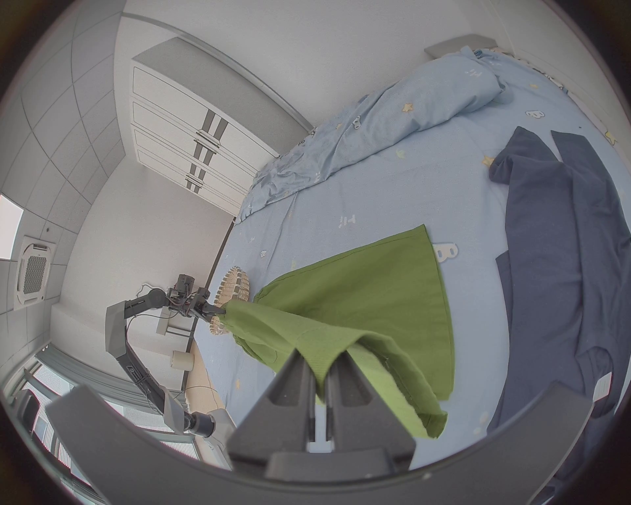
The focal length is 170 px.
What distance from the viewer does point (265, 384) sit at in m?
0.365

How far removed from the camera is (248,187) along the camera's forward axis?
1.711m

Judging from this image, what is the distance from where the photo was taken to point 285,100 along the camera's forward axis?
1.183 m

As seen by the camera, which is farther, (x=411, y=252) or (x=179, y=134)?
(x=179, y=134)

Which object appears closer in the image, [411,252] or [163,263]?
[411,252]

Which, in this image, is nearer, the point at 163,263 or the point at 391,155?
the point at 391,155

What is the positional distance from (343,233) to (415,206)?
0.559ft

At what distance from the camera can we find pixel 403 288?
241 mm

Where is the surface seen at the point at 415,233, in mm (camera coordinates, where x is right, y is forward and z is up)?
(175, 269, 35)

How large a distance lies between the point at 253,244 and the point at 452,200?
2.571ft

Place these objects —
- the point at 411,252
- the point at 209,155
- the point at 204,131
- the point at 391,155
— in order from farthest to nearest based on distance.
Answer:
the point at 209,155, the point at 204,131, the point at 391,155, the point at 411,252

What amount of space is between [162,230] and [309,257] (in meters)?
3.263

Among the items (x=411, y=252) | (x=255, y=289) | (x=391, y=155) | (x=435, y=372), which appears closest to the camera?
(x=435, y=372)

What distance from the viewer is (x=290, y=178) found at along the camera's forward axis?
0.721m

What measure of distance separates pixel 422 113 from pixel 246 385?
0.896 m

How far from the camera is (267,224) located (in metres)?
0.793

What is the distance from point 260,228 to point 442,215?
2.511ft

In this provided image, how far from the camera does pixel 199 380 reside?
2071 mm

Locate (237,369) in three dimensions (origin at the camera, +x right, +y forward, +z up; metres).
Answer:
(-0.262, 0.477, -0.393)

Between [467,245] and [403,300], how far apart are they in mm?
131

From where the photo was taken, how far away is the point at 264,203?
0.916m

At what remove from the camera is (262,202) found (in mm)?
925

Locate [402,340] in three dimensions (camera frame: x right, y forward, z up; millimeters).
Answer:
(123, 208, -123)
